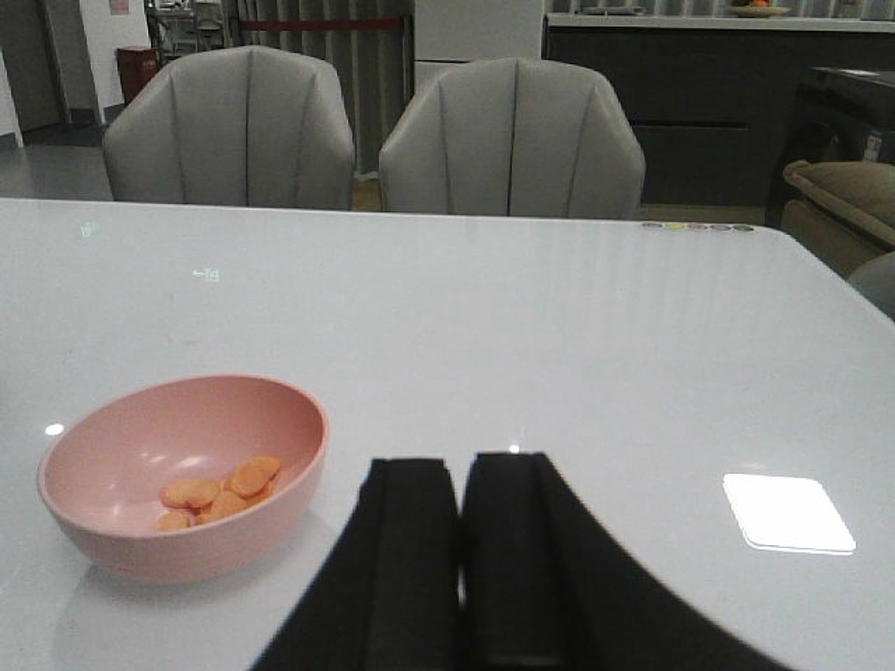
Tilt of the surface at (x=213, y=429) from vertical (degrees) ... 33 degrees
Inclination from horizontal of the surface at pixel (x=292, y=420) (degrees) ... 73 degrees
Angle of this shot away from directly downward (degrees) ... 63 degrees
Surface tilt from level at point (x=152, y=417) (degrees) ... 66 degrees
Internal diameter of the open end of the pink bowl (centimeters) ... 12.5 centimeters
